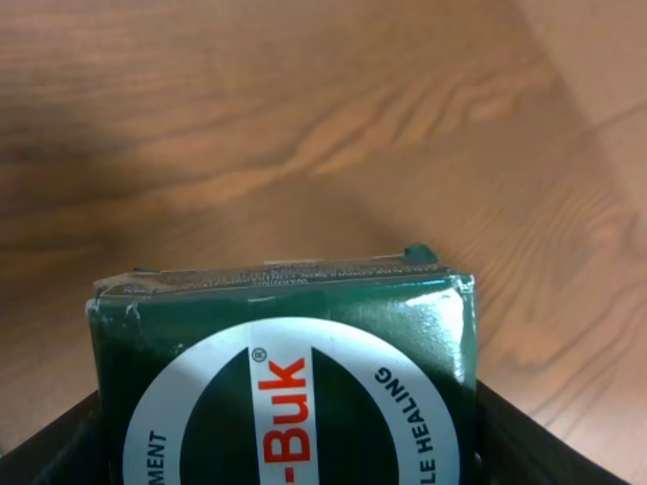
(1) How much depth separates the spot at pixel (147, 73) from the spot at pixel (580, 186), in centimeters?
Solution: ~27.1 cm
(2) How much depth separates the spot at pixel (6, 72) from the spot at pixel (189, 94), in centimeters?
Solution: ~5.5 cm
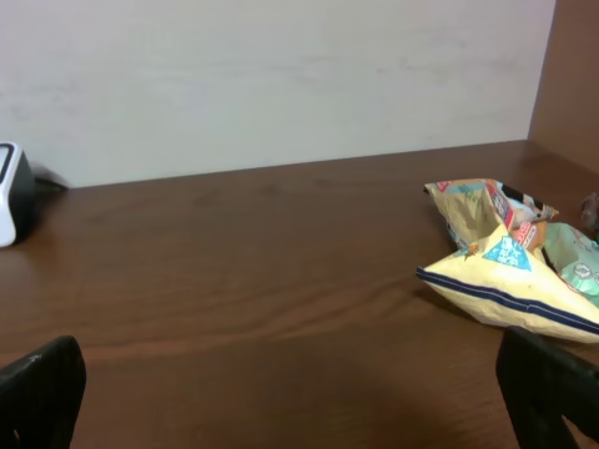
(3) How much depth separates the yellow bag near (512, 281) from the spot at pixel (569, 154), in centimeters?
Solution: ~32.0 cm
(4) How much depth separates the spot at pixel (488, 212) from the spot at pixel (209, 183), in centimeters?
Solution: ~20.1 cm
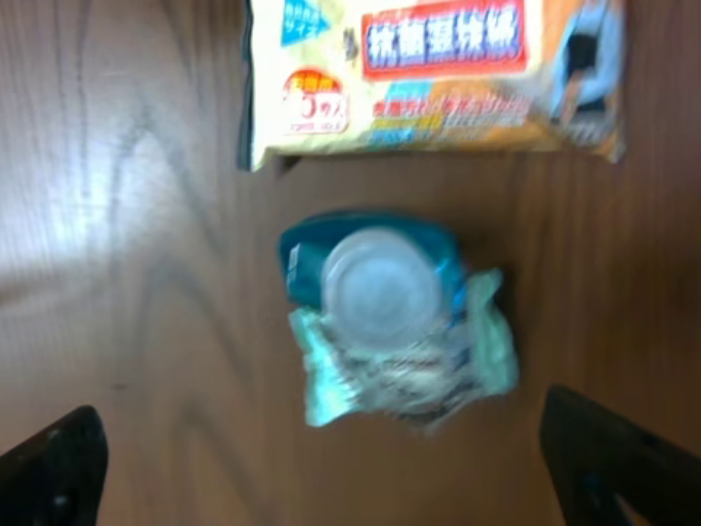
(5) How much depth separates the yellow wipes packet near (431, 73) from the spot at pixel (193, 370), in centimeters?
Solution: ~6.2 cm
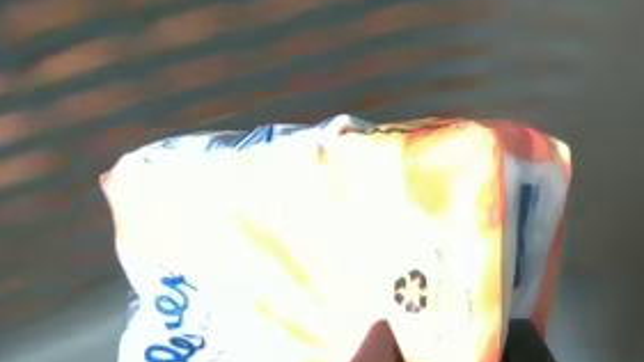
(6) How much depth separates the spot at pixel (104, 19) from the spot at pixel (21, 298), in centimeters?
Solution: ~6.2 cm
